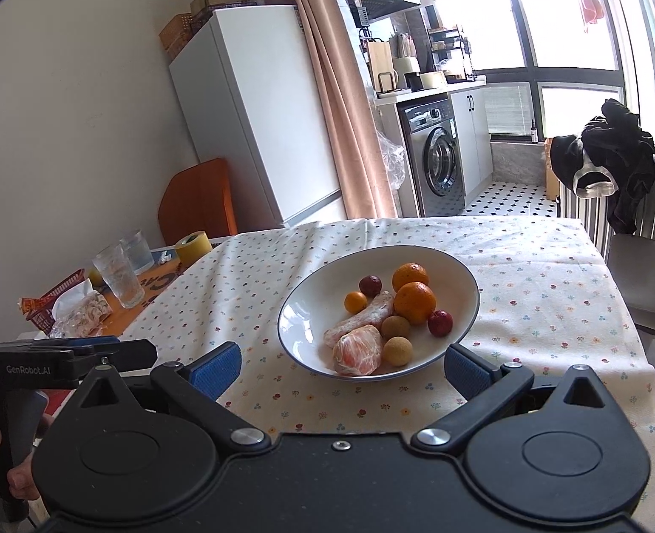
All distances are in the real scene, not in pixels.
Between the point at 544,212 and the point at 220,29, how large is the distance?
7.174 ft

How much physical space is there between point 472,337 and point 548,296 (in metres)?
0.11

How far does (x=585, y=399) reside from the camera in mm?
60

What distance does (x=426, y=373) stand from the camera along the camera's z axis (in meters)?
0.26

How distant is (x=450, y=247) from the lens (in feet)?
1.42

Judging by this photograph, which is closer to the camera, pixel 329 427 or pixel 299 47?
pixel 329 427

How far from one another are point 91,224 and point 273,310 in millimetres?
1208

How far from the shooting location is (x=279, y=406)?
0.28 metres

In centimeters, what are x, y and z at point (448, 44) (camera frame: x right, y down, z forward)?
(101.1, -190.9, 208.9)

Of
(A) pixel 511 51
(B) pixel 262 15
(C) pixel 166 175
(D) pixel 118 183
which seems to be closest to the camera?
(B) pixel 262 15

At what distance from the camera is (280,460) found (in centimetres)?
5.0

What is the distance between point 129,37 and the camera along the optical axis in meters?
0.98

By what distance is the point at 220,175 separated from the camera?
1.19 meters

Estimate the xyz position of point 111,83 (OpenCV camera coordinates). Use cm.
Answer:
(-99.5, -82.8, 101.1)

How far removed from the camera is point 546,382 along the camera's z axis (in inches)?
2.82

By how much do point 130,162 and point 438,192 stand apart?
1.73m

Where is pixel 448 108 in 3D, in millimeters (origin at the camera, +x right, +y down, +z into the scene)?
(795, -1052, 1813)

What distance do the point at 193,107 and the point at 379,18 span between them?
178.7 centimetres

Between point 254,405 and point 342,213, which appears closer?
point 254,405

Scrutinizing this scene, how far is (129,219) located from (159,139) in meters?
0.39

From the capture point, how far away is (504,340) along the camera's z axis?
10.29 inches

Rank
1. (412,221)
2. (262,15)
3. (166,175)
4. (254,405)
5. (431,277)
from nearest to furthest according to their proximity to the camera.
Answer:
1. (254,405)
2. (431,277)
3. (412,221)
4. (262,15)
5. (166,175)

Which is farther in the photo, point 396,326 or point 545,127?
point 545,127
